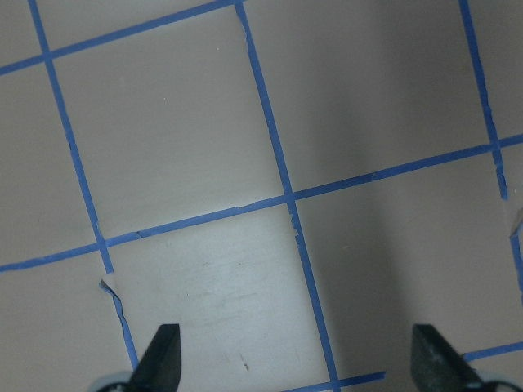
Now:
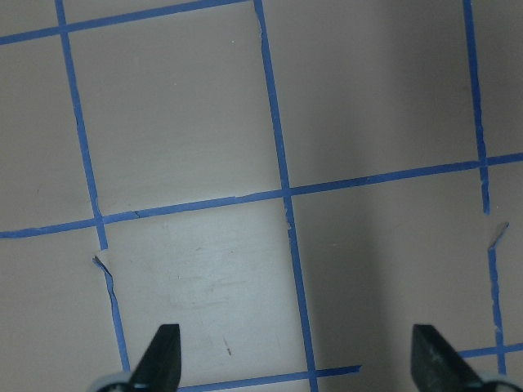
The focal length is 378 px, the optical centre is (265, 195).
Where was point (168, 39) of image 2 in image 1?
[153, 53]
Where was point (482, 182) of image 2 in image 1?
[496, 166]
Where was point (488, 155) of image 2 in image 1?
[499, 137]
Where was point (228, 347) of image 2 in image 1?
[245, 363]
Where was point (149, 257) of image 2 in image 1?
[156, 277]
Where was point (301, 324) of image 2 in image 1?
[319, 333]
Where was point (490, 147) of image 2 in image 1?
[501, 128]
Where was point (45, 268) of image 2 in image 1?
[53, 297]
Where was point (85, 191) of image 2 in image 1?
[85, 216]
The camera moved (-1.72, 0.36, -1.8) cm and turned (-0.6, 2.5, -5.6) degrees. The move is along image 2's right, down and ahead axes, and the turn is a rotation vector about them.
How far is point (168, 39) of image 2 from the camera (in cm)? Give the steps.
In image 1: (153, 53)
Lens distortion: small
With the camera's turn undone = (153, 53) rotated by (0.6, -2.5, 5.6) degrees = (149, 35)
Parallax in x = 149 - 168 = -19 px
Pixels from centre = 149 - 265 = -116 px
Depth = (focal length × move right - pixels from centre × move ahead) / parallax = (378 × (-1.72) - (-116) × (-1.8)) / (-19) = (-650.16 - 208.8) / (-19) = -858.96 / (-19) = 45.2 cm
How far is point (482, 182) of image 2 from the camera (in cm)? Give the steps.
In image 1: (496, 166)
Lens distortion: small
With the camera's turn undone = (496, 166) rotated by (0.6, -2.5, 5.6) degrees = (476, 184)
Parallax in x = 476 - 482 = -6 px, too small to triangulate
Estimated depth ≈ 46.2 cm
